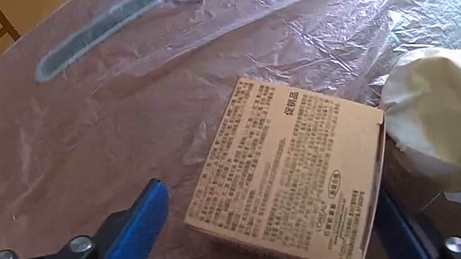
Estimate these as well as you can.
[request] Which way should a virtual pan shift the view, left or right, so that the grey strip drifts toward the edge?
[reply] Right
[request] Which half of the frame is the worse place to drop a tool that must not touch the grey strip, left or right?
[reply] Left
